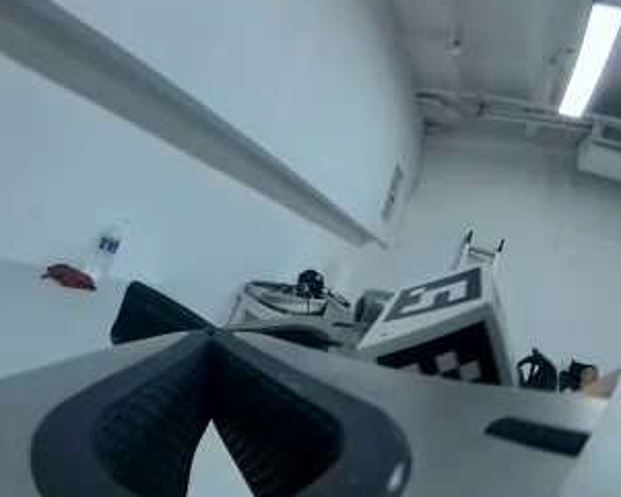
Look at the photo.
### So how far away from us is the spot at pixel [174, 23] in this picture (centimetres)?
66.0 centimetres.

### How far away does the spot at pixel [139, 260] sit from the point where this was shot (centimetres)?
103.2 centimetres.

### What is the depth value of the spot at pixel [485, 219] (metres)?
3.120 metres.

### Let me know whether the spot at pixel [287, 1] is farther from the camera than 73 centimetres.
Yes.

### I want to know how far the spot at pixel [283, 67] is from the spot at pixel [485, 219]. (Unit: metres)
2.739 metres.

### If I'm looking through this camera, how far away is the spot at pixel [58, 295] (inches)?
26.1 inches.

